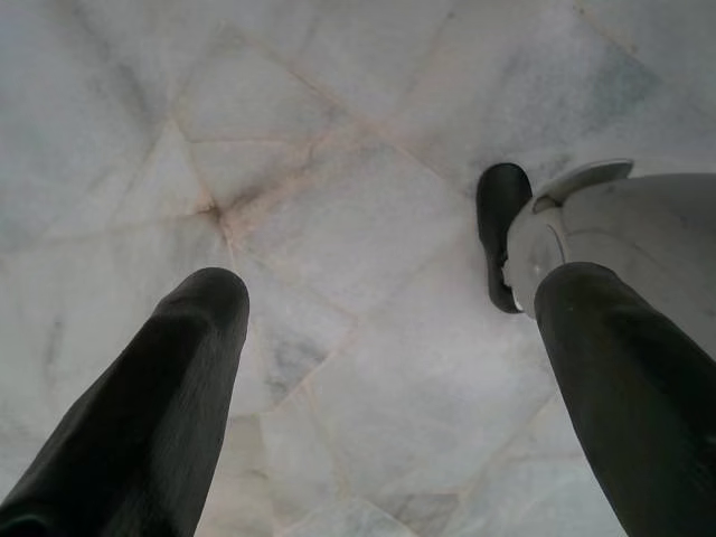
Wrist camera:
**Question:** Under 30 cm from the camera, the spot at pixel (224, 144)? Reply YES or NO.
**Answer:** NO

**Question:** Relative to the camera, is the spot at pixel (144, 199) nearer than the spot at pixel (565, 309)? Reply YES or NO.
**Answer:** NO

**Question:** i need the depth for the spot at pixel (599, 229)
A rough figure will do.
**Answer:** Approximately 19 cm.

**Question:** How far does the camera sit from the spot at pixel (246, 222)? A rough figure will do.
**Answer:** I'd say 62 cm.

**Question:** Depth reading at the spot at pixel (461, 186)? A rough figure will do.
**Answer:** Looks like 58 cm.

